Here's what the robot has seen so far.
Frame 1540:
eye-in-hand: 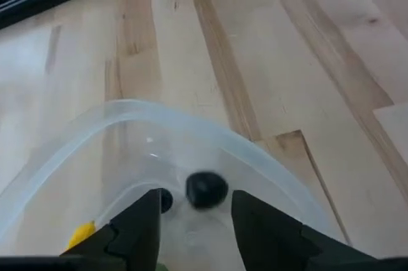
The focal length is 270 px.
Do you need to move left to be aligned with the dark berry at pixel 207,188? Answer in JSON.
{"result": false}
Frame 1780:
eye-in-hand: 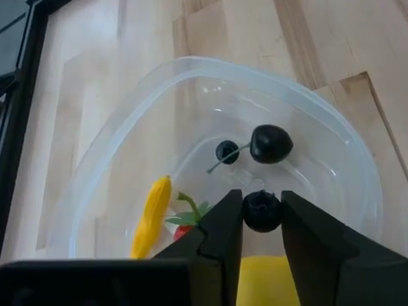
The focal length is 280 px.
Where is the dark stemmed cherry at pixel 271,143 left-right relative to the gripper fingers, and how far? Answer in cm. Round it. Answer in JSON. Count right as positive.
{"right_cm": 1}
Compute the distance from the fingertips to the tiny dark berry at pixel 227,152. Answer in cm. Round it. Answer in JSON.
{"result_cm": 8}
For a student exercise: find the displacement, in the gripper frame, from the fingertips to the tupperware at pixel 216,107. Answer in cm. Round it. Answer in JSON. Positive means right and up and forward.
{"right_cm": -3, "up_cm": 1, "forward_cm": 12}
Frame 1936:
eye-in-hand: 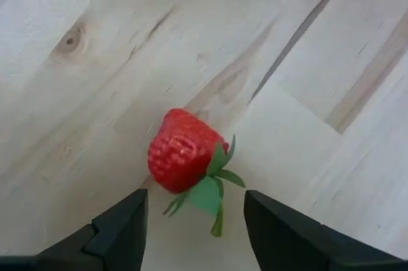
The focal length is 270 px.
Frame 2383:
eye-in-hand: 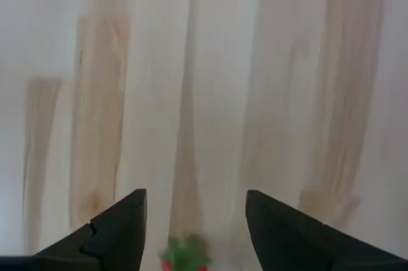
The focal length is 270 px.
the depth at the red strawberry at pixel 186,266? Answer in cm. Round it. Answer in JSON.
{"result_cm": 21}
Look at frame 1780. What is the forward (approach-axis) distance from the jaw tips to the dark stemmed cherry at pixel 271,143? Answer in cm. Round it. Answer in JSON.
{"result_cm": 6}
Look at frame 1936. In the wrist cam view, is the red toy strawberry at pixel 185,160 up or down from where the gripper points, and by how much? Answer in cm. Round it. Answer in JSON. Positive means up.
{"up_cm": 2}
